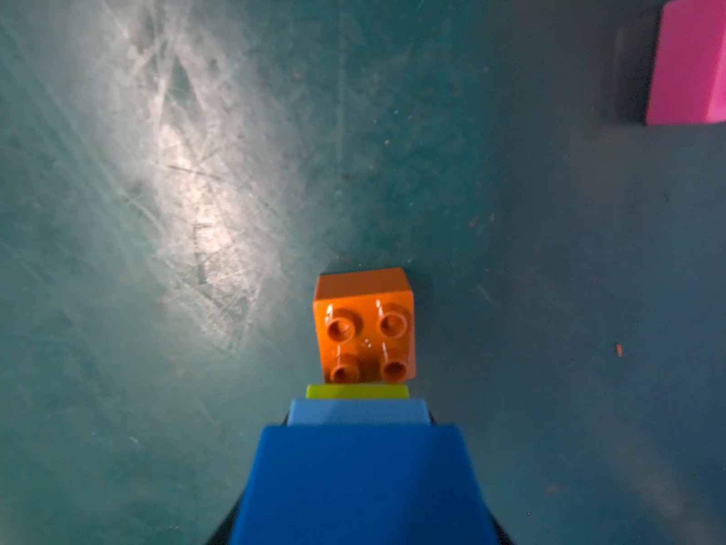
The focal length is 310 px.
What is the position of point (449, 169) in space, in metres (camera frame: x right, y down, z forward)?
(0.029, -0.032, 0.103)

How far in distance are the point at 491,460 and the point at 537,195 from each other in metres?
0.115

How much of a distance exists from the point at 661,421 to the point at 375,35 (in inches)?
7.66

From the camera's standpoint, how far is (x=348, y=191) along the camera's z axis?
0.103 meters

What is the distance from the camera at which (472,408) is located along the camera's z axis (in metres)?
0.138

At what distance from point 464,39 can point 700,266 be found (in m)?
0.121

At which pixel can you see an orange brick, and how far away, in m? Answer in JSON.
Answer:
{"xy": [365, 325], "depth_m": 0.097}

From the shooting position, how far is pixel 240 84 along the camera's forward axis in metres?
0.090

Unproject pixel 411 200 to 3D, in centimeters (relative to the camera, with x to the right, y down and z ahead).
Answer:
(1.6, -2.3, 10.5)

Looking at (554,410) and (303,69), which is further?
(554,410)

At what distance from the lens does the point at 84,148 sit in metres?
0.092

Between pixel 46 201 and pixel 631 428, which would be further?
pixel 631 428

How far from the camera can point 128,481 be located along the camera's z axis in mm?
140

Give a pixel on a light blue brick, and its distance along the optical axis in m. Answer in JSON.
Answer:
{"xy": [357, 411], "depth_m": 0.075}

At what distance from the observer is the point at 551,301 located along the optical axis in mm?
122

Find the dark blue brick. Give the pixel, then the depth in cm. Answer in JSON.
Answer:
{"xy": [362, 486], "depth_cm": 5.8}

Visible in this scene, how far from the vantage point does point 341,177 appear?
0.101m

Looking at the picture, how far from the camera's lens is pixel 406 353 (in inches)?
3.92

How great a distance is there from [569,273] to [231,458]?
0.160 meters

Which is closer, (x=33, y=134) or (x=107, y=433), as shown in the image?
(x=33, y=134)
